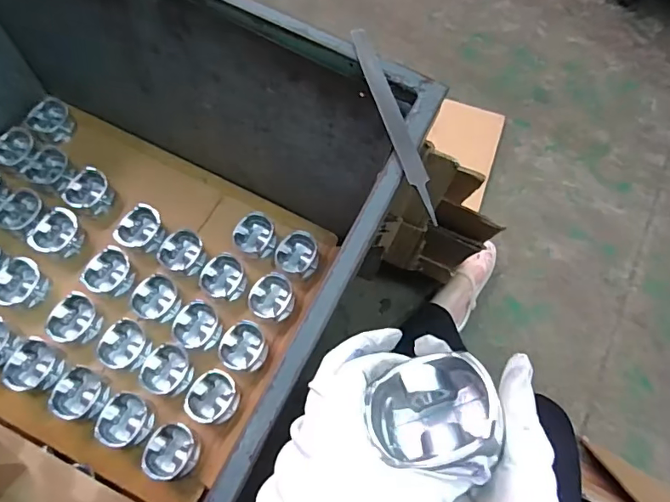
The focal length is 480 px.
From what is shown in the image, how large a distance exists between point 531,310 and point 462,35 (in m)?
0.865

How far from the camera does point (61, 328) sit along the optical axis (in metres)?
0.750

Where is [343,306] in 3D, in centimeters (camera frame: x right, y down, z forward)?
(2.0, 12.7, 109.9)

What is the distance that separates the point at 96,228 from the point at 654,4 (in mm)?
1778

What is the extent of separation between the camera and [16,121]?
2.912 feet

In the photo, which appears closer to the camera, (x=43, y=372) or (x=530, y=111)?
(x=43, y=372)

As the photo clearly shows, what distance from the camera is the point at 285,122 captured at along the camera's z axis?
2.157 feet

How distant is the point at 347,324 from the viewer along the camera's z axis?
1096 mm

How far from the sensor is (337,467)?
0.839 feet

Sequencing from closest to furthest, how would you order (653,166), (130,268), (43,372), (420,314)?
1. (43,372)
2. (130,268)
3. (420,314)
4. (653,166)

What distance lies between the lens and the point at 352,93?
54.6cm

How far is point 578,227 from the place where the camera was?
122.7 cm

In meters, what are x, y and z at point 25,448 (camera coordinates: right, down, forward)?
(-0.436, 0.279, 0.675)

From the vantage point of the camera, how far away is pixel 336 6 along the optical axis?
148.9 cm

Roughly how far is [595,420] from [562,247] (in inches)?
15.95

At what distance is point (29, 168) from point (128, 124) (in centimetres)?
18.7

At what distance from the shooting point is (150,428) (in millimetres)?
717

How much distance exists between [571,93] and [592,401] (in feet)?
2.819

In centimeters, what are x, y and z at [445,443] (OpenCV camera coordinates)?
(6.1, 10.6, 26.3)

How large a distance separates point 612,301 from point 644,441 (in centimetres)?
31.9

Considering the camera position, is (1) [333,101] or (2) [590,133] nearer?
(1) [333,101]

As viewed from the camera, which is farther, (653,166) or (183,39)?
(653,166)

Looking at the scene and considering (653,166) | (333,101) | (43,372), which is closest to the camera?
(333,101)
